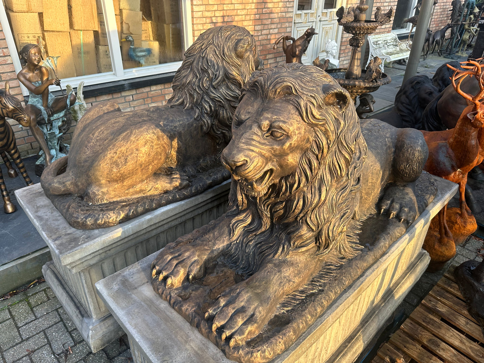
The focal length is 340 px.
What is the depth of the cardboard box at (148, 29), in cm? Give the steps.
Endpoints: (146, 20), (146, 40)
Actual size ≈ 31.2 cm
Apparent size = 40 - 20 = 20 px
Distance = focal length * actual size / apparent size = 340 * 31.2 / 20 = 530.4 cm
